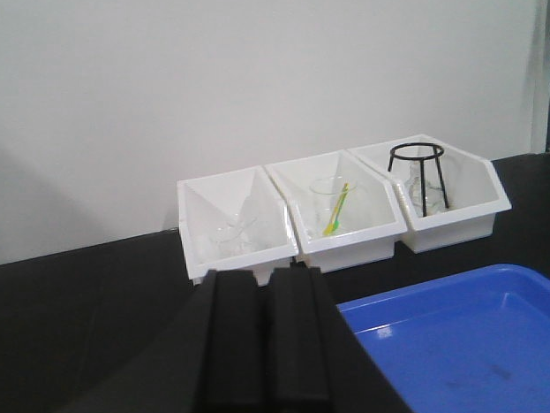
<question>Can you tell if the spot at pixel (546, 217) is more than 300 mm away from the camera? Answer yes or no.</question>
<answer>Yes.</answer>
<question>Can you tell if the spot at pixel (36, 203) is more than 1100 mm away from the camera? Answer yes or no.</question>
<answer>No.</answer>
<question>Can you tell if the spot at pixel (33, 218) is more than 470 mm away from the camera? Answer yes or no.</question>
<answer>Yes.</answer>
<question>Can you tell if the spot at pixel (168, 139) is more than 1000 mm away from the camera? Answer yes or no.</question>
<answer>No.</answer>
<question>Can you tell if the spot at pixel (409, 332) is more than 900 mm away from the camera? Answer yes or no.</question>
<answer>No.</answer>
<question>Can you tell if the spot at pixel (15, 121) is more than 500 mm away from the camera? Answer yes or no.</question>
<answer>Yes.</answer>
